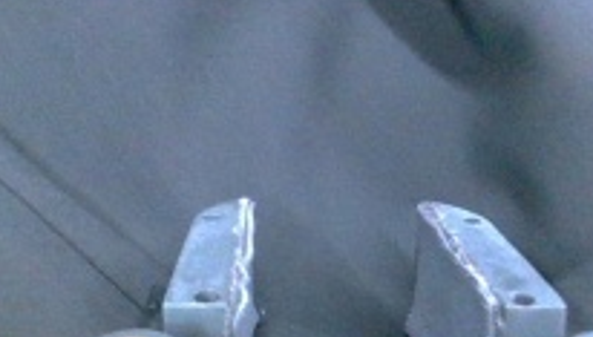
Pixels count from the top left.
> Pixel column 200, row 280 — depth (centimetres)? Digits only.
8.1
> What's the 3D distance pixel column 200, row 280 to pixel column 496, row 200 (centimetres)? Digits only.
10.9
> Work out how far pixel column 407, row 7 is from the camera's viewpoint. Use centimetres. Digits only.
18.9
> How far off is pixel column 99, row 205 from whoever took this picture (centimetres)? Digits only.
15.2
